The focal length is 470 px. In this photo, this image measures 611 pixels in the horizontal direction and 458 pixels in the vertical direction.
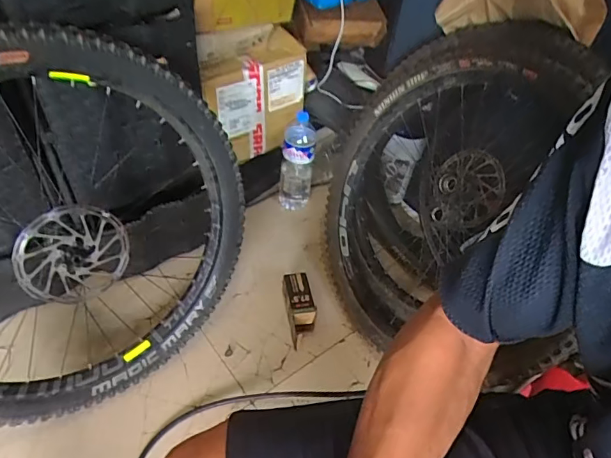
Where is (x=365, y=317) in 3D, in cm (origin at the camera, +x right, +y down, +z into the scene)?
(14.1, 20.6, 108.8)

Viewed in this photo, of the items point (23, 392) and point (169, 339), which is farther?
point (169, 339)

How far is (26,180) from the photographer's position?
0.859 metres

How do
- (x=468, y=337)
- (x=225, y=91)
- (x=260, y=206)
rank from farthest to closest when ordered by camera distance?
(x=260, y=206) → (x=225, y=91) → (x=468, y=337)

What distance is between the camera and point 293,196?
1.372m

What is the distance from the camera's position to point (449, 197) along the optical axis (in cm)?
99.6

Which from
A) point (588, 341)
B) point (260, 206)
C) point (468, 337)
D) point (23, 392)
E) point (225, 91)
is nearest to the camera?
point (588, 341)

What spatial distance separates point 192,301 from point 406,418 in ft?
2.371

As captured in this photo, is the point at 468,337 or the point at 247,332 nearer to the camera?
the point at 468,337

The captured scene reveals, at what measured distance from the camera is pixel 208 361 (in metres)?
1.032

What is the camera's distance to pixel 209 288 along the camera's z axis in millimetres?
1003

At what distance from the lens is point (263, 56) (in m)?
1.092

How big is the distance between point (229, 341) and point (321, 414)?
0.674 metres

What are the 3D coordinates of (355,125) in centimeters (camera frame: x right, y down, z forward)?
(12.9, -27.1, 121.6)

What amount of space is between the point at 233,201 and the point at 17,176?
0.393 meters

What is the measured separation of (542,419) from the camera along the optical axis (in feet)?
1.468

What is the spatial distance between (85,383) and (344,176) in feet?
2.372

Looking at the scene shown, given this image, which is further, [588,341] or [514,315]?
[514,315]

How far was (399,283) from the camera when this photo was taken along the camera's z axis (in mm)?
1139

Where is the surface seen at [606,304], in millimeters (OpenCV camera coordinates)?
(175, 44, 271)

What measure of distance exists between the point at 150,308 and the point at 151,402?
20.4 cm

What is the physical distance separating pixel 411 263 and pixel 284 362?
15.46 inches

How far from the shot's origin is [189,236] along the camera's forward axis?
1.171 metres
